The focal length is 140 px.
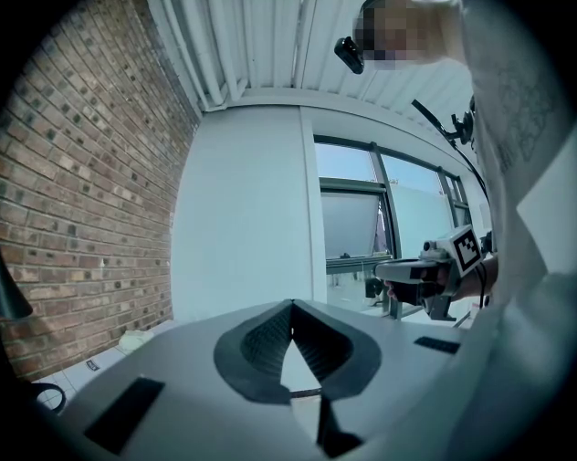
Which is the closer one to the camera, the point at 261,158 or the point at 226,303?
the point at 226,303

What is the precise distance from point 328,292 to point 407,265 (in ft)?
4.229

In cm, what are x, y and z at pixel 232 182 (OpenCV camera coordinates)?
(-43.4, -37.5, 99.7)

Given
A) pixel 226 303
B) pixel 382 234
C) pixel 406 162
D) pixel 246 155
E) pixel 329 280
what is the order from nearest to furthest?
pixel 226 303
pixel 246 155
pixel 329 280
pixel 382 234
pixel 406 162

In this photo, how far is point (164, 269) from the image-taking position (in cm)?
77.9

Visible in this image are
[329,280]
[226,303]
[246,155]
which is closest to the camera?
[226,303]

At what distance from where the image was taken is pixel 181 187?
3.151 ft

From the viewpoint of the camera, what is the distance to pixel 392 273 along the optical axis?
18.8cm

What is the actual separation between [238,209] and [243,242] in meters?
0.242

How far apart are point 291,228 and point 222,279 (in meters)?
0.598

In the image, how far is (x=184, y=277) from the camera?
841 mm

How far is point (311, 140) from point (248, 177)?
26.33 inches

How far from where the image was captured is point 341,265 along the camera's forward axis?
1212mm

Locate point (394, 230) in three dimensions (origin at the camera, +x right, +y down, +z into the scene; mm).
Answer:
(1149, -3, 1277)

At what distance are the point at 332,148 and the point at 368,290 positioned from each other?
5.850 ft

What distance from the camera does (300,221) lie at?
3.206 ft

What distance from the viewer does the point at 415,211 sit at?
4.809 feet

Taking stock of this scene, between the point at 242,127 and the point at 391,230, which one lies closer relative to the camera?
the point at 242,127

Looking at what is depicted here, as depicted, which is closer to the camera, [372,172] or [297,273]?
[297,273]

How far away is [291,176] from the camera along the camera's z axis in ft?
3.407

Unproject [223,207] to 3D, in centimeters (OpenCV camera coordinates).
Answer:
(-47.9, -16.8, 95.5)

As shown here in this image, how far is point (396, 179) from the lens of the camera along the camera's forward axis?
1.541 metres

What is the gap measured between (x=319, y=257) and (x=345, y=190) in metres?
0.868
